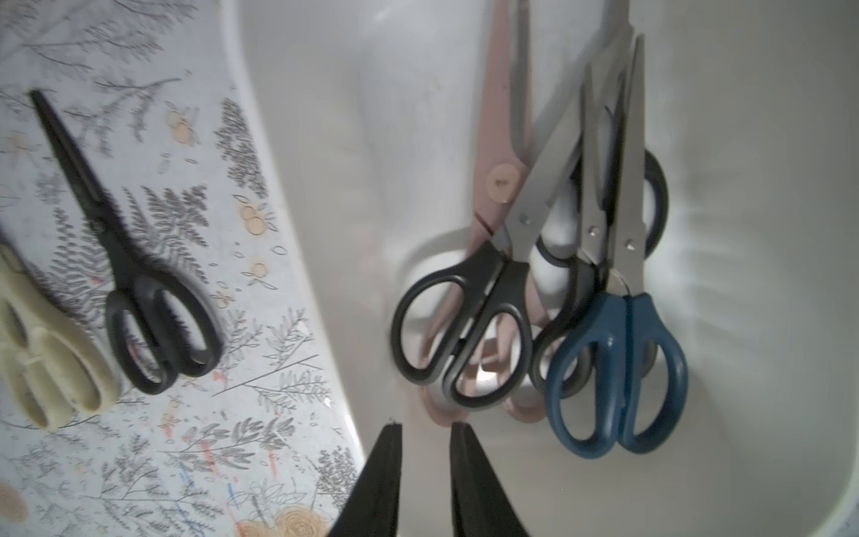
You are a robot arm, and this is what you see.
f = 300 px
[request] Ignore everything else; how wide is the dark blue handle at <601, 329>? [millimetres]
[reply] Around 32mm
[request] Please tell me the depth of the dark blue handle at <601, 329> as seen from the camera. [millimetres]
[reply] Around 130mm
